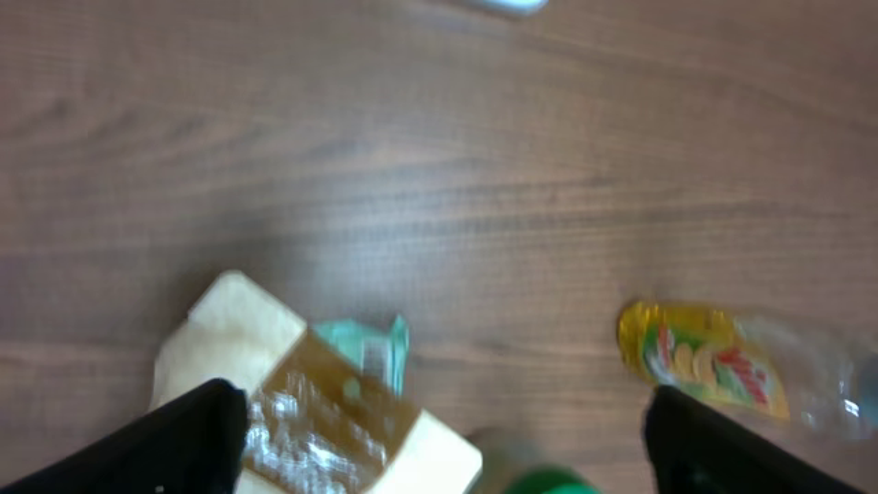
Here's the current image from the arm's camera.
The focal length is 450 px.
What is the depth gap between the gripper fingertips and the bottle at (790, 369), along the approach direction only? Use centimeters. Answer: 21.8 centimeters
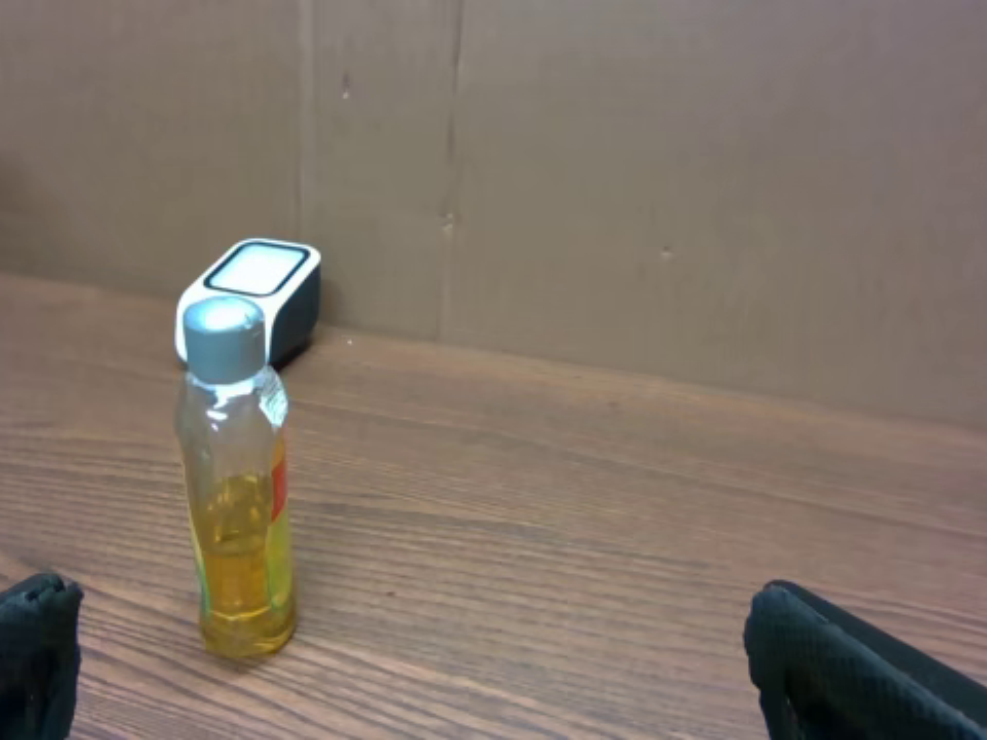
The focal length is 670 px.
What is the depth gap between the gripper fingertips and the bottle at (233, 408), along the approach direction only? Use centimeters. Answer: 16.0 centimeters
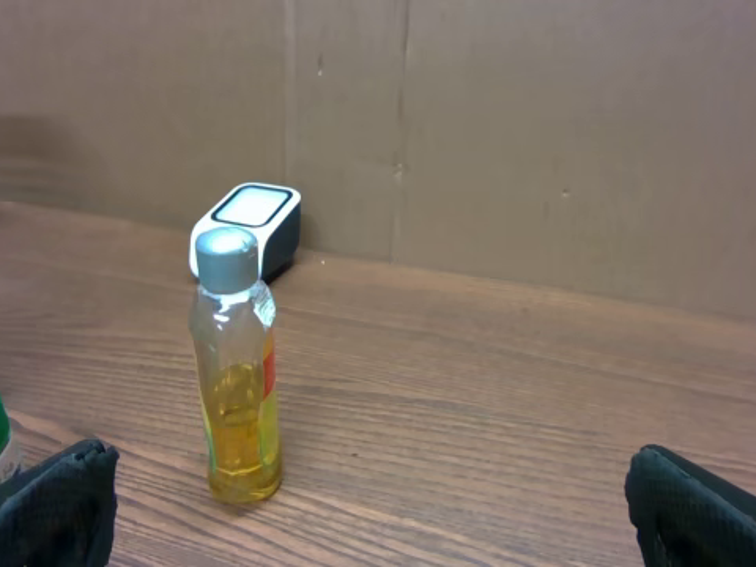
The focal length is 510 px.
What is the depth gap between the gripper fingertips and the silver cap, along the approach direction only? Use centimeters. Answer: 16.6 centimeters
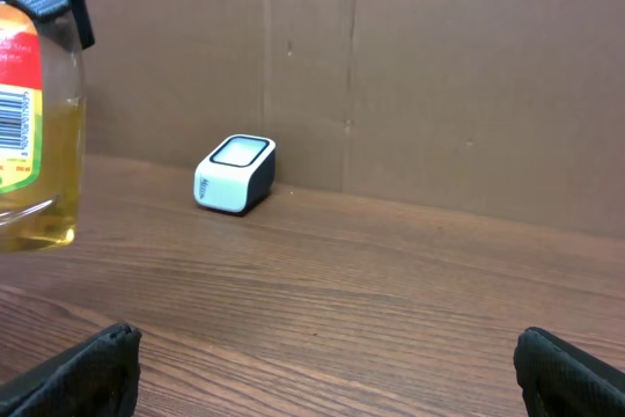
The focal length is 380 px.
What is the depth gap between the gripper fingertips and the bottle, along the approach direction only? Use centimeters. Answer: 11.5 centimeters
